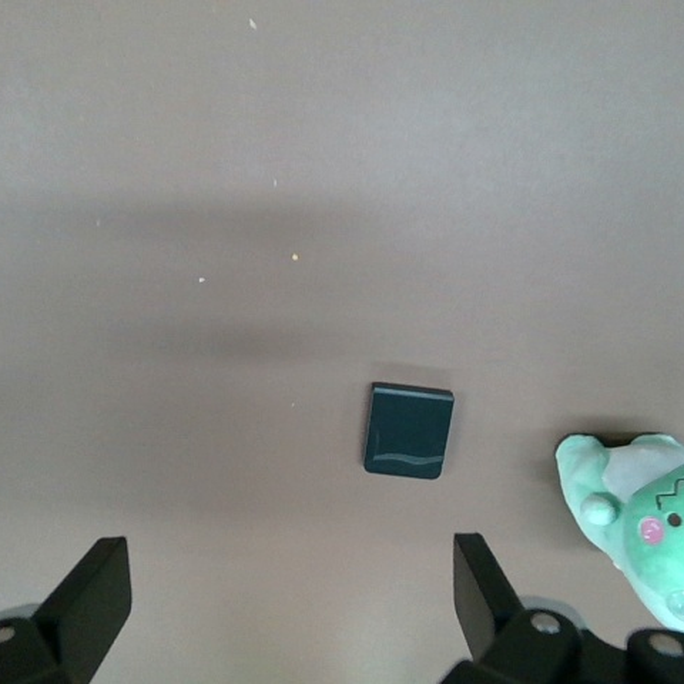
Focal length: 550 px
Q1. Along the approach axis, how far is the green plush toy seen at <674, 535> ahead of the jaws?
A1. 0.170 m.

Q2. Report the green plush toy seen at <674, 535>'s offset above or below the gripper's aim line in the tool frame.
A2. 0.081 m down.

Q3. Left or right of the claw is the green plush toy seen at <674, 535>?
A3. Right.

